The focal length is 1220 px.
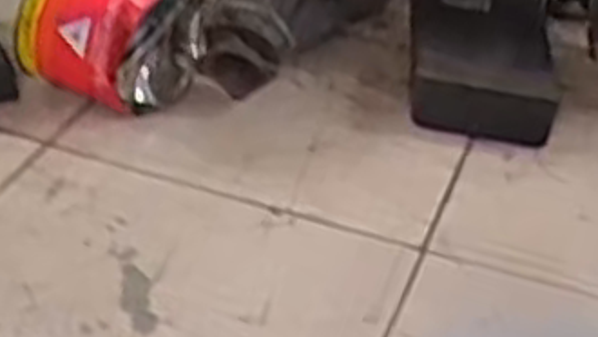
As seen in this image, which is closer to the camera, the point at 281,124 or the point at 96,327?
the point at 96,327

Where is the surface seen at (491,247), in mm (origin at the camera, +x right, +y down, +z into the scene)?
(190, 78, 1205)

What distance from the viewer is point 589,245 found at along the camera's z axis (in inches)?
47.79

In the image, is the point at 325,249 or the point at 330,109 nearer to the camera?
the point at 325,249

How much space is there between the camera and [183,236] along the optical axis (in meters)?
1.178

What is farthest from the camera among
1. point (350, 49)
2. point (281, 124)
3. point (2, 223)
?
point (350, 49)

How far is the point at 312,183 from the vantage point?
124.9cm

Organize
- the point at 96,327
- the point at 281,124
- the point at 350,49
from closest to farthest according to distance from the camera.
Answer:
1. the point at 96,327
2. the point at 281,124
3. the point at 350,49

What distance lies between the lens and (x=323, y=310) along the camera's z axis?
1.087 metres

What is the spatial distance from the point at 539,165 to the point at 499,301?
257 mm

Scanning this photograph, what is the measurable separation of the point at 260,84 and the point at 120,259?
304 mm

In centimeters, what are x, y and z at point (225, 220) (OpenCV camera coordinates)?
(-7.2, 5.1, 119.8)

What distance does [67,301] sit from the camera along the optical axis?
1.068 meters

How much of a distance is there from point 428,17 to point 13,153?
57.6 centimetres

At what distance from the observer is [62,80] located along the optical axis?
4.317ft

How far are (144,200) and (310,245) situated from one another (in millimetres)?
174

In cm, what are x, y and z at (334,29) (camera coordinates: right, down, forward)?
(4.2, -16.5, 145.1)

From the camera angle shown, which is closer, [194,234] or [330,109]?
[194,234]

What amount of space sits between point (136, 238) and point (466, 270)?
315 mm

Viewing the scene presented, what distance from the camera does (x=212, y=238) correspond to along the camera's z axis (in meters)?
1.178

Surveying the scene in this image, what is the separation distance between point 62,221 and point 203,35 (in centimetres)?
32.1

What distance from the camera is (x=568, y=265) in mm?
1187

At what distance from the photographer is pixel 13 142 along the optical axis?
126.6 centimetres
